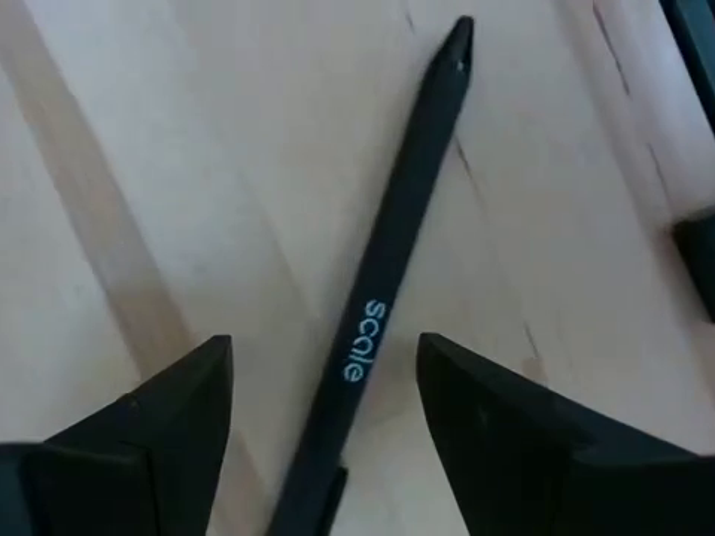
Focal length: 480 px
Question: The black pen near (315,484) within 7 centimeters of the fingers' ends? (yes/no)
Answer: Yes.

